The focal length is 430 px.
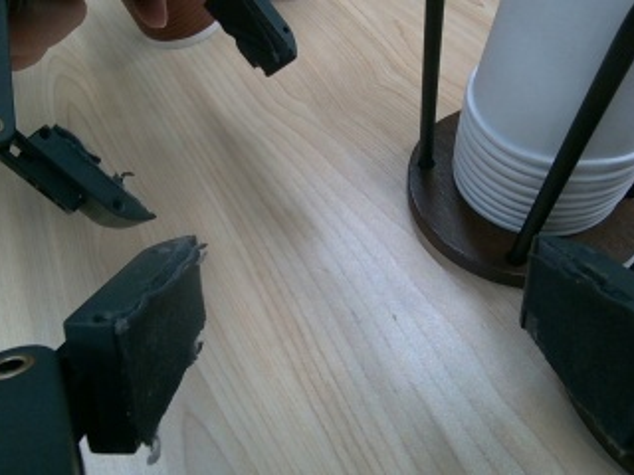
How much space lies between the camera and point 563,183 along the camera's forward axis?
13.5 centimetres

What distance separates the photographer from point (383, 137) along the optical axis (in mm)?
244

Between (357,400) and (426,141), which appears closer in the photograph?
(357,400)

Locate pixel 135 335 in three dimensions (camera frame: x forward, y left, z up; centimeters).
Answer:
(7.0, 2.9, -1.6)

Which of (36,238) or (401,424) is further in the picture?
(36,238)

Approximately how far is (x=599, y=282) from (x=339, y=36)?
27.4 cm

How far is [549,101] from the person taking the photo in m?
0.135

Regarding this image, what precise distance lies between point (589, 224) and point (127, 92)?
0.942 feet

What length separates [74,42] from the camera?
0.339 meters

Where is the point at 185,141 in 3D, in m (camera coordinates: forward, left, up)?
(0.262, 0.080, 0.058)

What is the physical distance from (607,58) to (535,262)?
0.056 m

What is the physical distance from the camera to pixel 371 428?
0.163 meters

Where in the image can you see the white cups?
(573, 109)

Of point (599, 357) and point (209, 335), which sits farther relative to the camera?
point (209, 335)

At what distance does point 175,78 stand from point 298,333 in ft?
0.680

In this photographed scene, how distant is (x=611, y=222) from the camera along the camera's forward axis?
182 mm

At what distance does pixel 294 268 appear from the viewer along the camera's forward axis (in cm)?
20.5

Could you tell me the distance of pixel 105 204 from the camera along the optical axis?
13.2 cm
